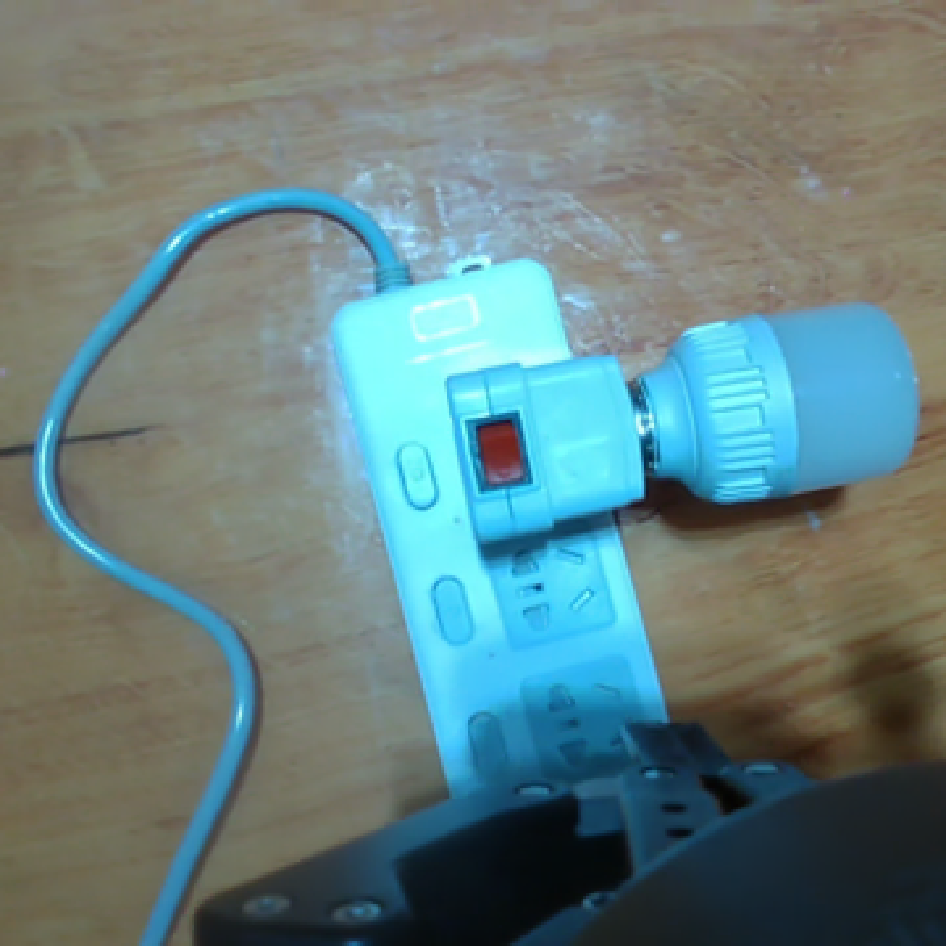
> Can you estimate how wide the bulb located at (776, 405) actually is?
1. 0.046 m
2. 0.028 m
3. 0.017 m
1. 0.046 m
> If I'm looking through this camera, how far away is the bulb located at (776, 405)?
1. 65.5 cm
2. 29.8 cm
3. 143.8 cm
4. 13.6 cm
2. 29.8 cm
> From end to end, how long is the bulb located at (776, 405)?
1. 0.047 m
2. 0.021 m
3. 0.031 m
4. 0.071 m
4. 0.071 m
